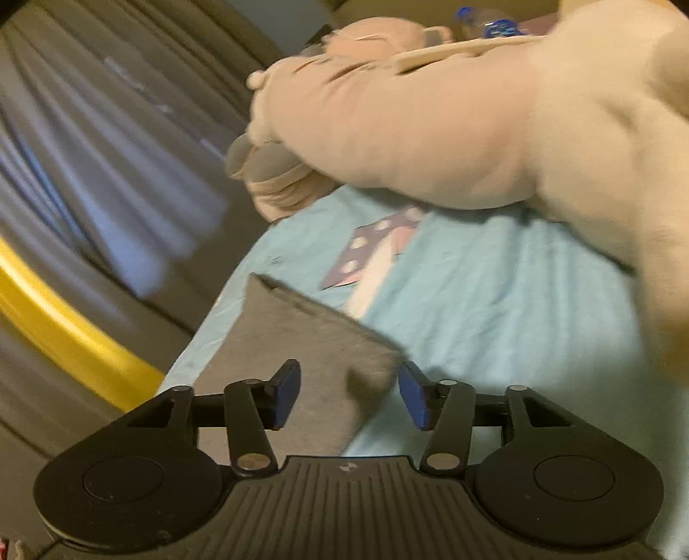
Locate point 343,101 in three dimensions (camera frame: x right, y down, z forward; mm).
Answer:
(-7, -155, 225)

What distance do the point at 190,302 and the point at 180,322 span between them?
9.3cm

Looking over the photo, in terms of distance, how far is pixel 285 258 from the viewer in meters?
0.426

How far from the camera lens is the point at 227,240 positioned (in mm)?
1224

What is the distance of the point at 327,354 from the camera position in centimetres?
22.4

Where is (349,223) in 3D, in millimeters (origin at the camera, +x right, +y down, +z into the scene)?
(-3, -82, 361)

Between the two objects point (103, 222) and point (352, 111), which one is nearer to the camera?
point (352, 111)

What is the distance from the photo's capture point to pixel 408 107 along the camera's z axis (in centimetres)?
17.9

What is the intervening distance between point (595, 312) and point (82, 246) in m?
1.387

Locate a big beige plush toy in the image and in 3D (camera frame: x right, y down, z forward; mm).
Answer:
[430, 129], at (48, -100, 173)

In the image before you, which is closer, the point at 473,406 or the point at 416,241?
the point at 473,406

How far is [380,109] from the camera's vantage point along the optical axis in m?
0.197

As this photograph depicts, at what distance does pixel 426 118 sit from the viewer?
0.172 m

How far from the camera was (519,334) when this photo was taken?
0.155 metres

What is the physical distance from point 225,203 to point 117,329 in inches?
26.05

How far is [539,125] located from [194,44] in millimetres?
1433

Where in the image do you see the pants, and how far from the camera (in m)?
(301, 336), 0.252 m

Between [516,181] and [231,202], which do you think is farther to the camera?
[231,202]

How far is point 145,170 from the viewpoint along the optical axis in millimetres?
998
